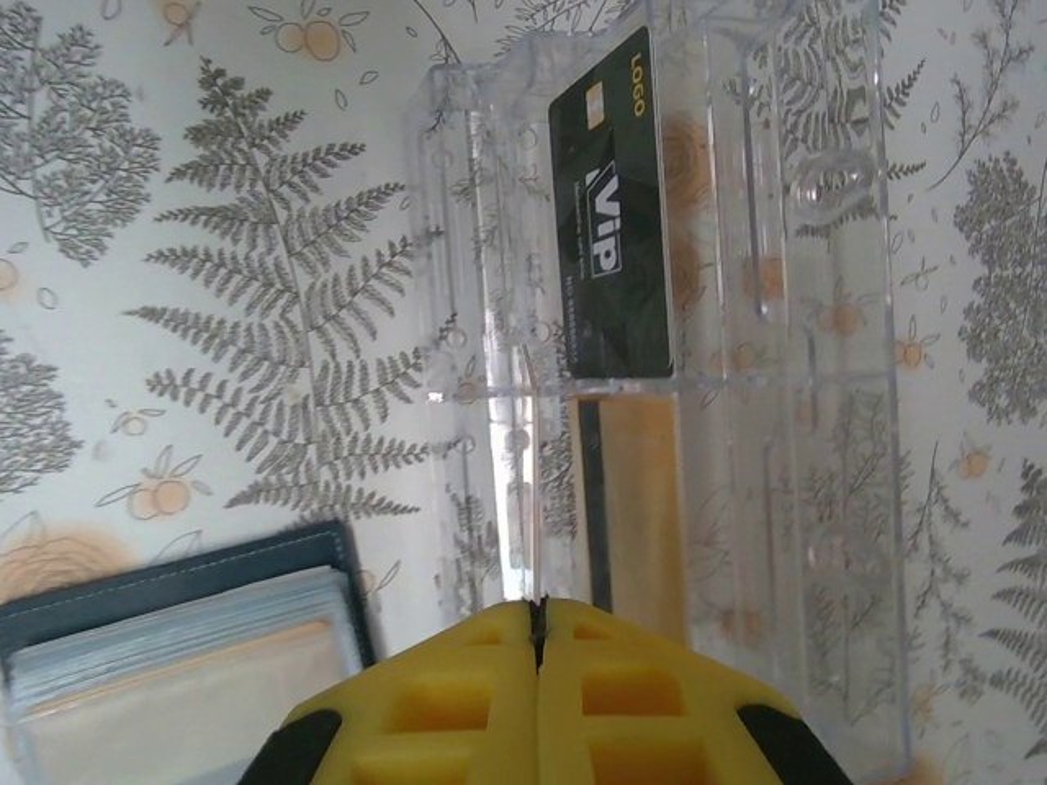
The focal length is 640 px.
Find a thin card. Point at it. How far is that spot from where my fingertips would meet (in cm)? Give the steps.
Where the fingertips would meet: at (536, 635), depth: about 9.3 cm
Thin card: at (601, 121), depth: about 17.6 cm
Ahead = object depth - fingertip depth = 17.6 - 9.3 = 8.3 cm
Right of the fingertips: about 1.9 cm
Down from the fingertips: about -11.0 cm
Straight-line distance = sqrt(ahead^2 + right^2 + down^2) = sqrt(8.3^2 + 1.9^2 + (-11.0)^2) = 13.9 cm
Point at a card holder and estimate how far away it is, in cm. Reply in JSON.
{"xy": [161, 695], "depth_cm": 19.0}
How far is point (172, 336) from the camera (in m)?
0.20
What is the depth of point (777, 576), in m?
0.26
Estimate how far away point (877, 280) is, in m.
0.27
